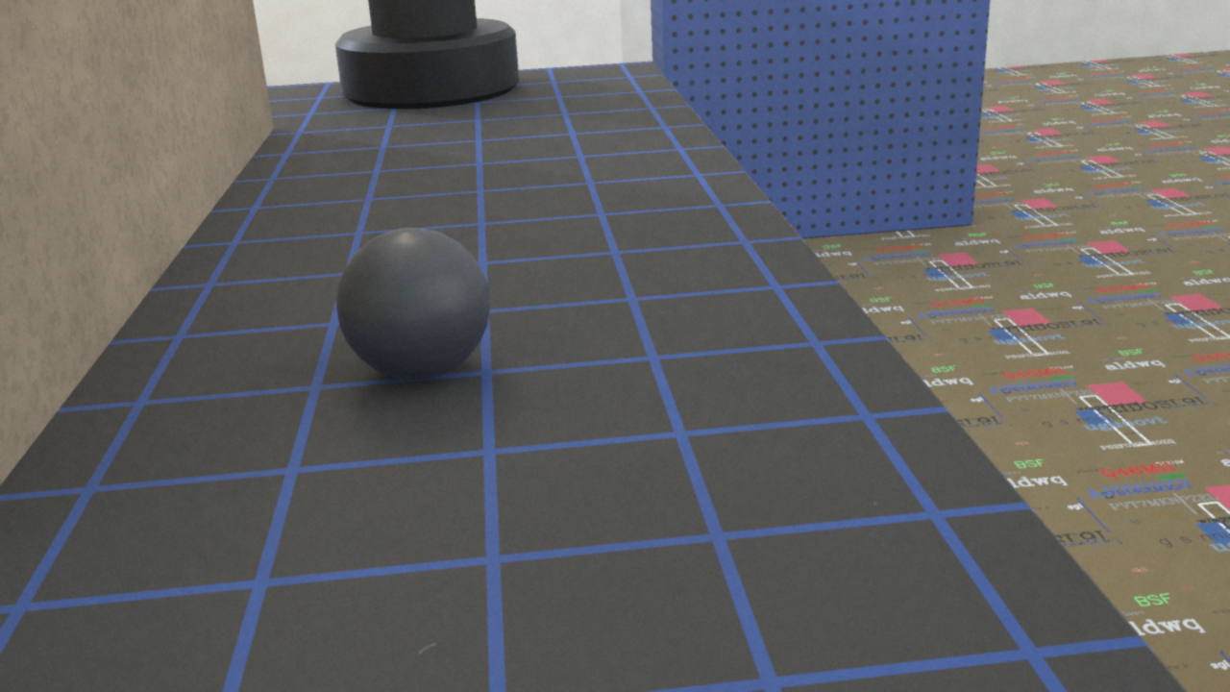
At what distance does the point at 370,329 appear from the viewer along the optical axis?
0.959ft

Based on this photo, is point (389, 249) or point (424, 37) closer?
point (389, 249)

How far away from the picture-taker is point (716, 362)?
31.4cm

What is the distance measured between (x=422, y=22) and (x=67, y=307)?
1.186 feet

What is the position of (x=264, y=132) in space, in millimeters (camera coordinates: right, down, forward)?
(-175, -107, 585)

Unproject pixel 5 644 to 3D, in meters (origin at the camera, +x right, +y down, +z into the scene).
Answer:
(-0.111, 0.054, 0.214)

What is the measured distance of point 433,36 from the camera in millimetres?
641

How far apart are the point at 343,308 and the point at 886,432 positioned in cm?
13.7

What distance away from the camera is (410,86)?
62.9 centimetres

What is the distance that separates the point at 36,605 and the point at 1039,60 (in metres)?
4.130

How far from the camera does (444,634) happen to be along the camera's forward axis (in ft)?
0.693

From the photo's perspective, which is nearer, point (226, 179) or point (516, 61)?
point (226, 179)

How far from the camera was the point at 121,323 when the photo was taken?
1.176ft

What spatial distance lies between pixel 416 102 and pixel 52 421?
14.45 inches

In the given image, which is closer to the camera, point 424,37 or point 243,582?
point 243,582

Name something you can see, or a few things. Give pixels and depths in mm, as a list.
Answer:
- ball (413, 304): 289 mm

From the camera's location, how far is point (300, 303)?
37.0cm

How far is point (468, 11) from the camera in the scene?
651 mm
